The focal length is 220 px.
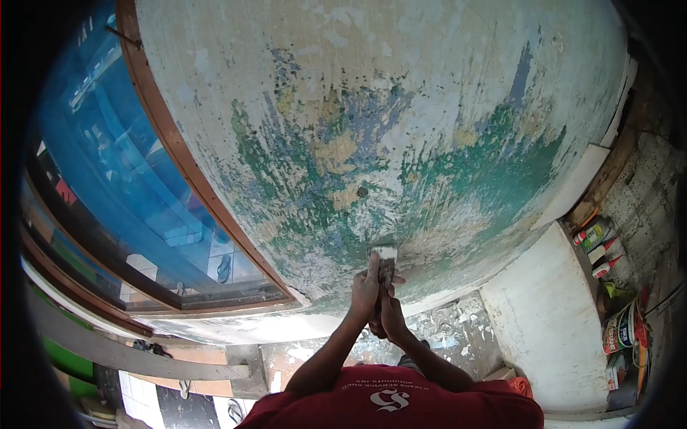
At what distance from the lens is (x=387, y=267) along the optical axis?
421mm

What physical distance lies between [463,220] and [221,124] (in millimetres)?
454

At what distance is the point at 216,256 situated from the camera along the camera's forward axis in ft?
5.875

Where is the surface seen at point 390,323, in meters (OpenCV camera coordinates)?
(0.068, 0.196, 0.391)

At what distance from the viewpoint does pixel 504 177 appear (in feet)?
1.124

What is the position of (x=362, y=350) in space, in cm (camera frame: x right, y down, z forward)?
(4.4, 84.5, 126.9)

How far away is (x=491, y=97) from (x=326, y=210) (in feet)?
0.903

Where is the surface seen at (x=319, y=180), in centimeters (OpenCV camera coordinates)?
(-4.5, -5.0, 26.2)

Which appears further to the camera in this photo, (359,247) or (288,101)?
(359,247)

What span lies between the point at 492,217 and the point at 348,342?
0.431 meters

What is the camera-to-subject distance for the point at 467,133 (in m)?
0.248

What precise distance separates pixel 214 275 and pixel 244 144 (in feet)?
6.392

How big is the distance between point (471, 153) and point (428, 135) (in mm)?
88

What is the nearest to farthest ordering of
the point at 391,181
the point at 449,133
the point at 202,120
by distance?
1. the point at 202,120
2. the point at 449,133
3. the point at 391,181

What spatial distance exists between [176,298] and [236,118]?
78.5cm

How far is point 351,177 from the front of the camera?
0.272 meters

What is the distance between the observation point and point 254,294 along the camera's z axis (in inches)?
24.73

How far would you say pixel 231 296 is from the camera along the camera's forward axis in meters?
0.619

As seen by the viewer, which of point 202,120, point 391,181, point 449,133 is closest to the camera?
point 202,120

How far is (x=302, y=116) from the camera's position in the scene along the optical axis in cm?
19.0

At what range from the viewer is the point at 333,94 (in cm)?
18.0

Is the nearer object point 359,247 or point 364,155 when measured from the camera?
point 364,155

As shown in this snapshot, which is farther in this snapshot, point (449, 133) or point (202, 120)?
point (449, 133)
